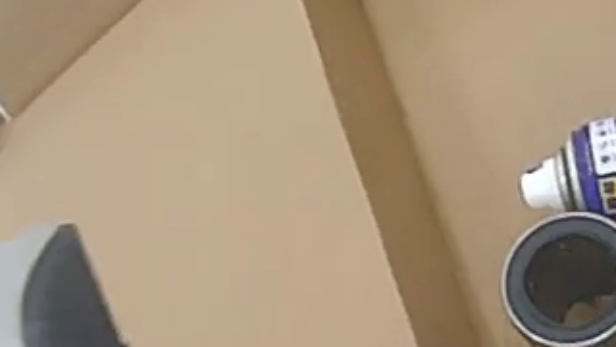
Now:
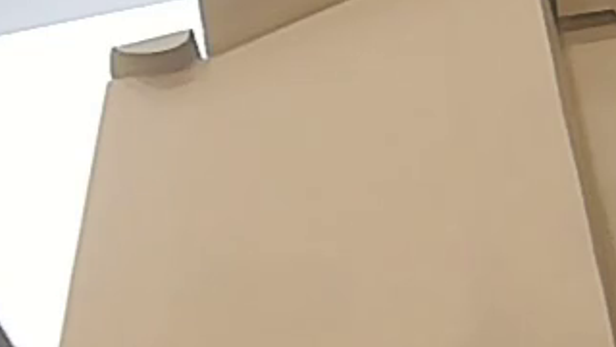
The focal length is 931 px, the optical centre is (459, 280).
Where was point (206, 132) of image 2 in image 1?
[27, 206]
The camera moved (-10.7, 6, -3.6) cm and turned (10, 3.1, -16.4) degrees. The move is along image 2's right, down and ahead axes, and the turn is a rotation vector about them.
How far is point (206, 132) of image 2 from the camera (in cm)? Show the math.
Same point in image 1: (27, 206)
Lens distortion: too large to triangulate
Estimated depth ~ 51.7 cm
